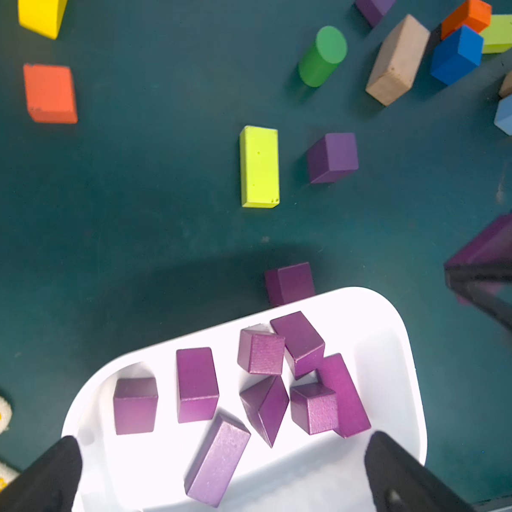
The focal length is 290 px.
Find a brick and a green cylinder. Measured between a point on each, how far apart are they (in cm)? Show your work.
Brick: pixel (197, 399), depth ≈ 21.0 cm
Green cylinder: pixel (325, 54), depth ≈ 24.0 cm
Offset in the image plane ≈ 27.8 cm
Depth offset = 24.0 − 21.0 = 3.0 cm
Straight-line distance = √(offset in the image plane² + depth offset²) = √(27.8² + 3.0²) = 28.0 cm
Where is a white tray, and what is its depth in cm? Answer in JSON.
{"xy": [308, 473], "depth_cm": 25.3}
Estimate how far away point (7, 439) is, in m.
0.20
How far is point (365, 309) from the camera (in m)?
0.22
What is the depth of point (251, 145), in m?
0.24
